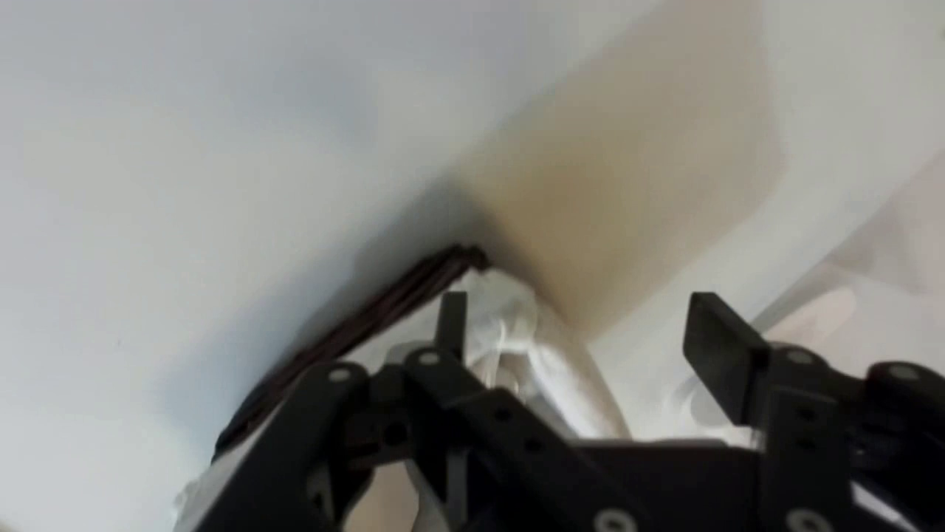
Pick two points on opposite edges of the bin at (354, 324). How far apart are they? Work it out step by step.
True span ≈ 15.2 cm
Edges: (229, 422), (477, 247)
Apparent span = √((477 − 229)² + (422 − 247)²) = 304 px
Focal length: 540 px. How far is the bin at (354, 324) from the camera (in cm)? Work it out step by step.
Depth = focal length × true span ÷ apparent span = 540 × 15.2 ÷ 304 = 27.0 cm
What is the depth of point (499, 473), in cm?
8.3
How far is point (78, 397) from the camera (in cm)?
25.9
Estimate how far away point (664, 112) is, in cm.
27.9
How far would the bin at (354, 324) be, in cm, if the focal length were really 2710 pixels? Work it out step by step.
Depth = focal length × true span ÷ apparent span = 2710 × 15.2 ÷ 304 = 135.5 cm
